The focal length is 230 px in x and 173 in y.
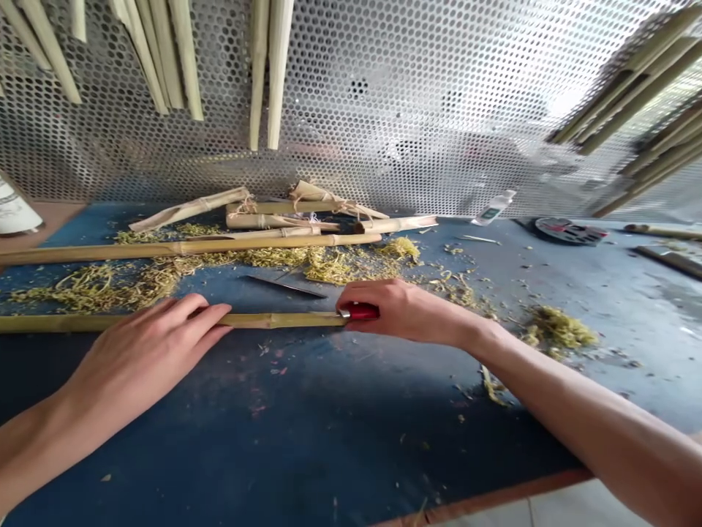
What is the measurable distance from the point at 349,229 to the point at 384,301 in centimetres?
31.0

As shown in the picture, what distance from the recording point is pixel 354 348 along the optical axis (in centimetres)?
28.8

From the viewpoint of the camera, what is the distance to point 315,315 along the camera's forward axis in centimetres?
28.5

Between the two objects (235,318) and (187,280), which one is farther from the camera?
(187,280)

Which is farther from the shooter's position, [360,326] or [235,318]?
[360,326]

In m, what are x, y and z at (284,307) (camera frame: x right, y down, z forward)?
(-0.095, 0.083, 0.311)

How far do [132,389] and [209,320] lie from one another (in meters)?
0.084

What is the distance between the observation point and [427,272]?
0.453 metres

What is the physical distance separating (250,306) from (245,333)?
55 mm

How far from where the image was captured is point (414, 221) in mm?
558

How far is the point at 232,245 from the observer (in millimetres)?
355

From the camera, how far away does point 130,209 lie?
39.9 cm

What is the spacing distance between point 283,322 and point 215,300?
10.8cm

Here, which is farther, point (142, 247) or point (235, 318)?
point (142, 247)

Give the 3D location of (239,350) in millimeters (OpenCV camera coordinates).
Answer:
(-127, 132, 243)

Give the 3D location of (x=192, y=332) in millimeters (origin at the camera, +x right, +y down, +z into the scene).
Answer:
(-144, 84, 186)

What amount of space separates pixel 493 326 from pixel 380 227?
32.1 cm

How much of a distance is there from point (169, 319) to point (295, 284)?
184mm

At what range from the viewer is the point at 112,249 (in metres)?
0.273

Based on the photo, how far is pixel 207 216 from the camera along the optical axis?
0.442 m

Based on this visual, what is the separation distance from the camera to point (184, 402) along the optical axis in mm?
189
